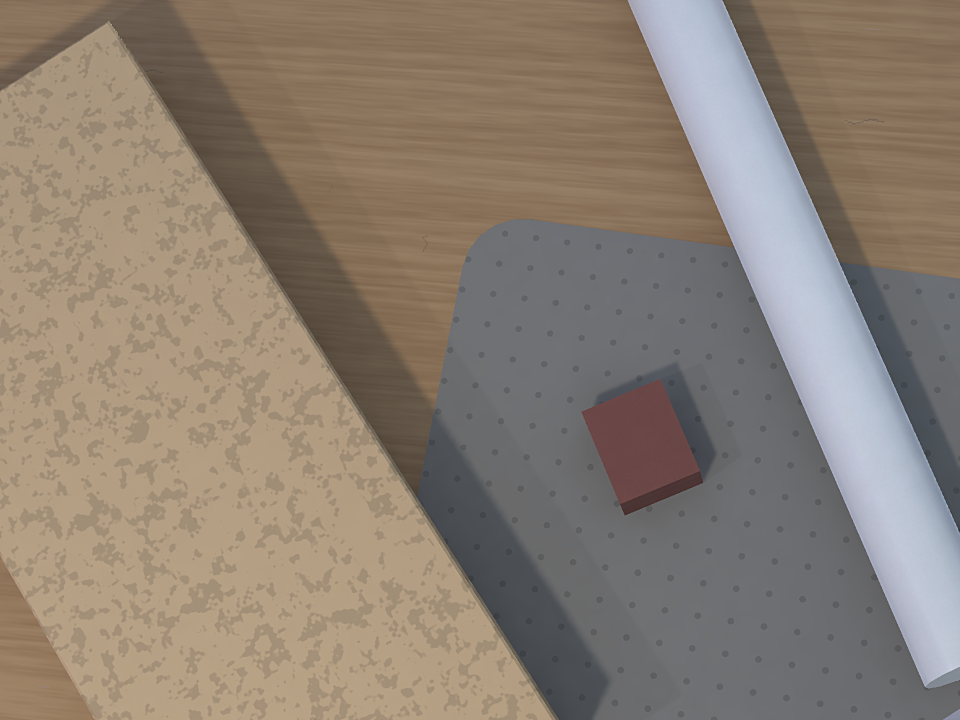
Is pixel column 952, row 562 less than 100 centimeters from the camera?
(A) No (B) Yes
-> B
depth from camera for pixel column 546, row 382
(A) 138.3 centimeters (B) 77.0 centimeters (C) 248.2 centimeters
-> B
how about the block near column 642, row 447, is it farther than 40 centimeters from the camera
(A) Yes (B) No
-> A
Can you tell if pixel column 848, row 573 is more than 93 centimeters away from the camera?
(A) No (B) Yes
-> A
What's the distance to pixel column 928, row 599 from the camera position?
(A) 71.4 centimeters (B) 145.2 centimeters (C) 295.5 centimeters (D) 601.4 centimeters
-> A
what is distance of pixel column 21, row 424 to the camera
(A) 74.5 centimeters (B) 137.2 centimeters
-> A
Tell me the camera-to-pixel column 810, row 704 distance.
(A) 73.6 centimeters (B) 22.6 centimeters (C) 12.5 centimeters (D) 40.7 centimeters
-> A
